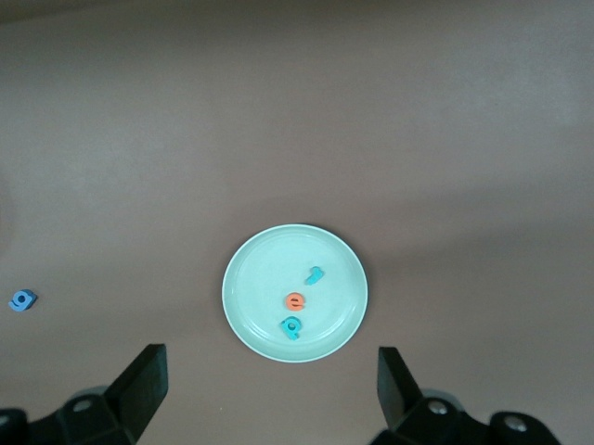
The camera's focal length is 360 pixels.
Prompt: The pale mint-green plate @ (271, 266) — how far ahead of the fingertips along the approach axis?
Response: Around 337 mm to go.

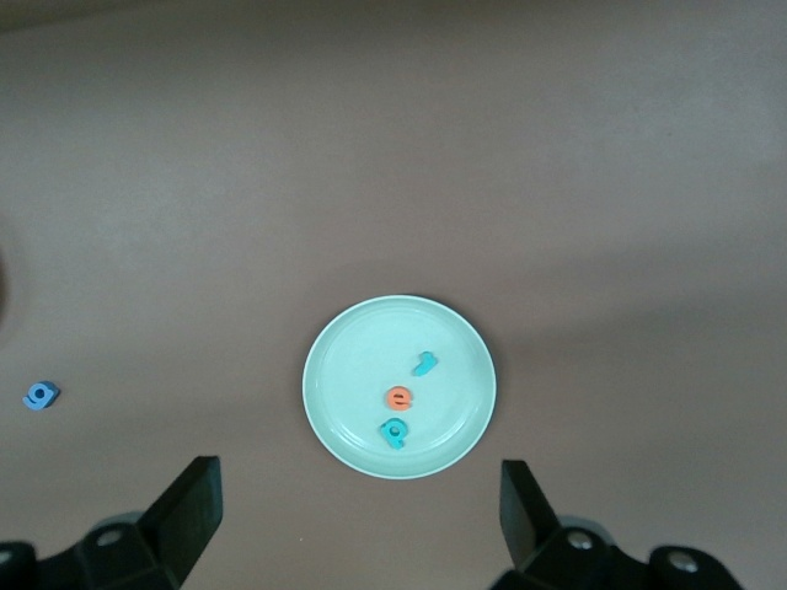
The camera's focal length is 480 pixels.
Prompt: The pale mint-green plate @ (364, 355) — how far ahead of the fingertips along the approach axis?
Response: Around 336 mm to go.

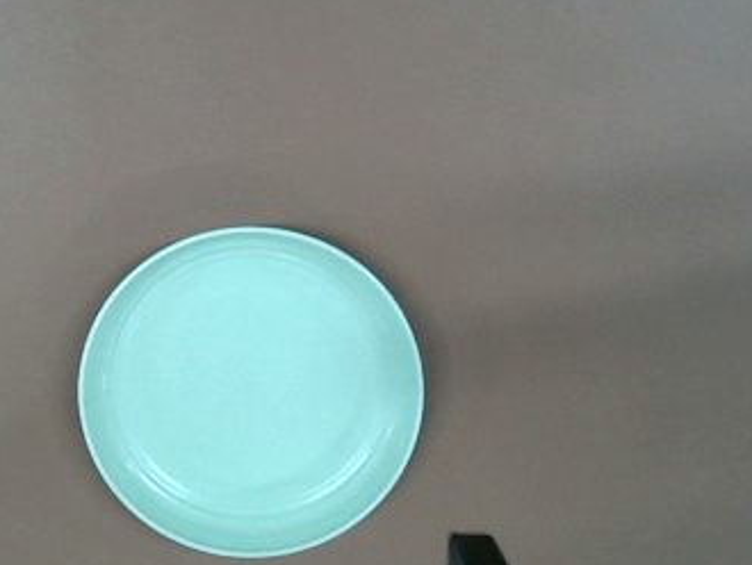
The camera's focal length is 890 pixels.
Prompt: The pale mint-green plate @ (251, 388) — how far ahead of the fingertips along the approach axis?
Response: Around 357 mm to go.

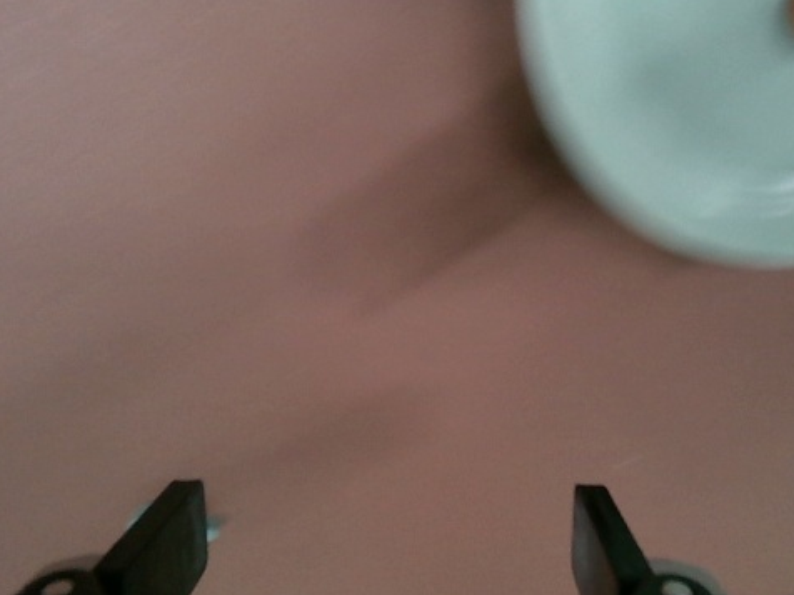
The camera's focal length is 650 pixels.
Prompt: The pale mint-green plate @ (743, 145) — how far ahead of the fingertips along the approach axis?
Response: Around 73 mm to go.

